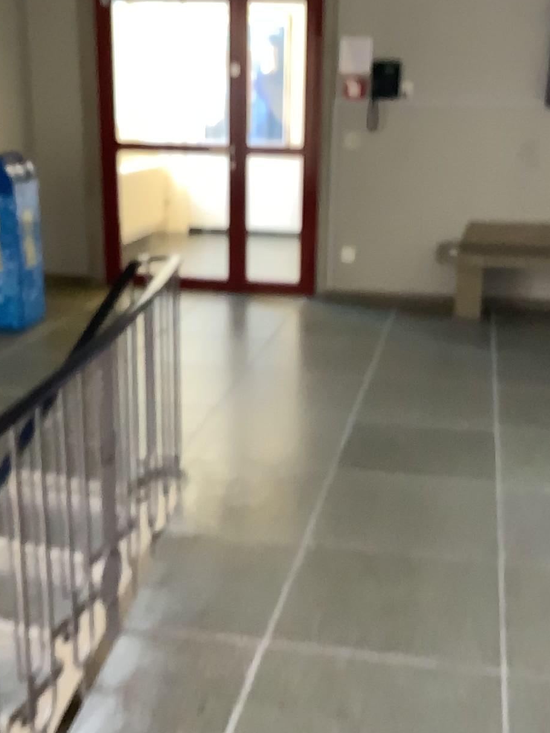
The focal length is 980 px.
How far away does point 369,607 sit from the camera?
3057 mm

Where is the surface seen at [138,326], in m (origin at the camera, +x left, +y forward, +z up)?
(0.50, 3.61, 0.15)

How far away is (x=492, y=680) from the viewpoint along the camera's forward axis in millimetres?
2683

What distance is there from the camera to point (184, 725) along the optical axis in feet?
8.15

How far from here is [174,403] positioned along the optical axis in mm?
3833

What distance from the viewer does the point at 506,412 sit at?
475 cm

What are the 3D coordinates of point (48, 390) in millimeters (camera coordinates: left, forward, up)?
(550, 2374, -58)

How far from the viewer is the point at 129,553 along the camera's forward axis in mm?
3555

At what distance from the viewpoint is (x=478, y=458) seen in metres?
4.24

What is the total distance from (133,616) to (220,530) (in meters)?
0.68

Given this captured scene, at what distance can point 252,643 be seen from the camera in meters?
2.85

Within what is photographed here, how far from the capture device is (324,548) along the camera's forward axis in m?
3.45

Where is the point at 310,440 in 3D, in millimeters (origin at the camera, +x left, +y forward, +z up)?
(-164, 4442, -335)
